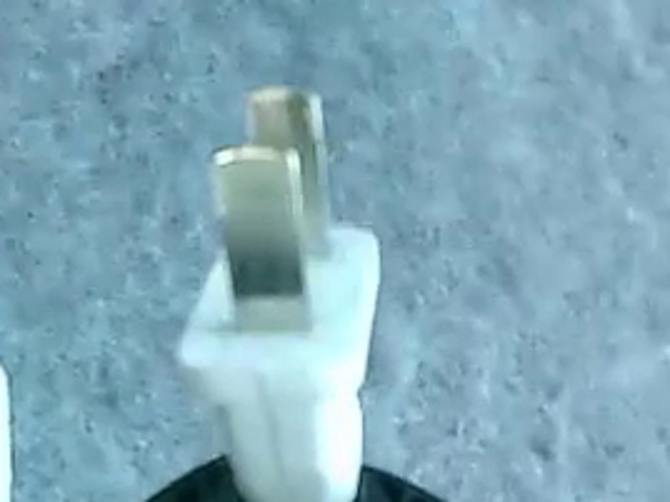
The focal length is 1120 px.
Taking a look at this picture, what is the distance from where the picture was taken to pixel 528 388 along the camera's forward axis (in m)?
0.19

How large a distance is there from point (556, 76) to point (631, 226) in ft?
0.10

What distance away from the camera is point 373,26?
0.655 ft

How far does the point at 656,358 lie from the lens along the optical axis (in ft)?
0.66

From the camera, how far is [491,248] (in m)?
0.20

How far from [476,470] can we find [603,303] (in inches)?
1.51

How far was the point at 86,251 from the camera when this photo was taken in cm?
18.3

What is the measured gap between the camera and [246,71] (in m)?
0.19

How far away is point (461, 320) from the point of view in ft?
0.64

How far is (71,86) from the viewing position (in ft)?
0.61

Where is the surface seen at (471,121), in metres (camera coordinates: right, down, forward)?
(0.024, -0.023, 0.200)

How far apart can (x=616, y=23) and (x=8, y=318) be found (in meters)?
0.12

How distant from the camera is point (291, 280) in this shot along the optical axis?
9.5 cm

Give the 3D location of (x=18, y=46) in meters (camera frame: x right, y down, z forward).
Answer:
(-0.051, -0.033, 0.187)

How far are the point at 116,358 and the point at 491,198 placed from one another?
70 mm

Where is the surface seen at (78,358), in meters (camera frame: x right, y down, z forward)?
(-0.040, 0.017, 0.180)

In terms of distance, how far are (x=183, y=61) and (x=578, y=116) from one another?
0.235 feet

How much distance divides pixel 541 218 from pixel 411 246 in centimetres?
2.5
